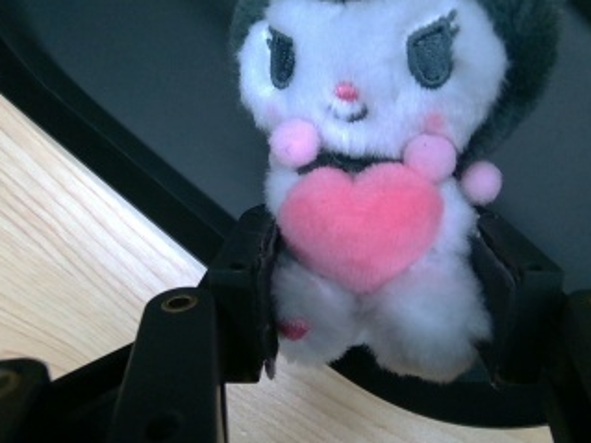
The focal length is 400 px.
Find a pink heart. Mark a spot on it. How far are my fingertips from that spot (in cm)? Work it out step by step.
Where the fingertips would meet: pixel (366, 243), depth ≈ 11.2 cm
Pink heart: pixel (358, 223), depth ≈ 6.3 cm
Forward = object depth − fingertip depth = 6.3 − 11.2 = -4.9 cm
Right of the fingertips ≈ -0.5 cm
Down from the fingertips ≈ -0.6 cm
Distance = √(forward² + right² + down²) = √((-4.9)² + (-0.5)² + (-0.6)²) = 5.0 cm
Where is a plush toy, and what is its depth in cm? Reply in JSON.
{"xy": [391, 84], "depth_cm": 6.4}
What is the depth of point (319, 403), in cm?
15.2
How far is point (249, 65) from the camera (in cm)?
7.3
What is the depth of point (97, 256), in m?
0.154
